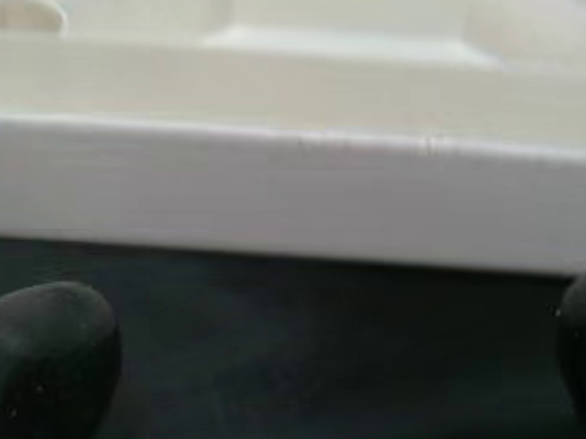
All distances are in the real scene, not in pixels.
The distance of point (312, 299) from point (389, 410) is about 0.03 m.
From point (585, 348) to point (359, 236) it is 0.06 m.
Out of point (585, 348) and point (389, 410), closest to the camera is point (585, 348).
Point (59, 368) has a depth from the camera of 0.08 m.
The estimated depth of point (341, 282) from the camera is 0.15 m.
